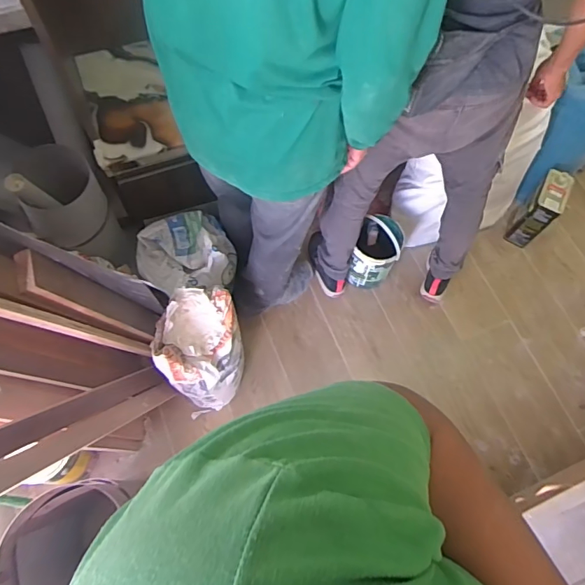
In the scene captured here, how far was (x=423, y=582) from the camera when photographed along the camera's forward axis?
0.645 ft

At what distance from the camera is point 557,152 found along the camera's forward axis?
1.539 metres

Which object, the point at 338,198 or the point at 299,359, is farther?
the point at 299,359

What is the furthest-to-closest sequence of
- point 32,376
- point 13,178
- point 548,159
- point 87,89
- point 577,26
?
point 548,159
point 87,89
point 13,178
point 32,376
point 577,26

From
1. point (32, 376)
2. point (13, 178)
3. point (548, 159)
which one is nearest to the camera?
point (32, 376)

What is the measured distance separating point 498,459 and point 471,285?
57.6 cm

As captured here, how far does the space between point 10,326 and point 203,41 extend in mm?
622

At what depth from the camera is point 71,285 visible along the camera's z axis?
975 millimetres

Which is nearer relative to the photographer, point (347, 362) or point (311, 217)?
point (311, 217)

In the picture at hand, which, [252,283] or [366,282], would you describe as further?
[366,282]

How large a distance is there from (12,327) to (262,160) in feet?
1.859

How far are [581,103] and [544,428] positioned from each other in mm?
1012

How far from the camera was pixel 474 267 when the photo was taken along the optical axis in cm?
164.9

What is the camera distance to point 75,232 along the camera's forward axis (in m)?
1.234

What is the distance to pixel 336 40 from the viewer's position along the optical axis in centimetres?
61.7

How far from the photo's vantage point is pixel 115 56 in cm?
139.9

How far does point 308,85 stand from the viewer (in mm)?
667

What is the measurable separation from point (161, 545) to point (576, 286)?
1.850m

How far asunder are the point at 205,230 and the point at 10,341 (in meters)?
0.597

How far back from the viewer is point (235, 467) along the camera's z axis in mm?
199

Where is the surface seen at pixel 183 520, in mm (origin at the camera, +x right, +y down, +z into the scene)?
(-42, 88, 178)

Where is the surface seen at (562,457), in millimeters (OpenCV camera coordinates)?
(824, 502, 1407)

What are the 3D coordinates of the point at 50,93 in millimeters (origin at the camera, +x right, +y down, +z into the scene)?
(-673, -553, 1283)
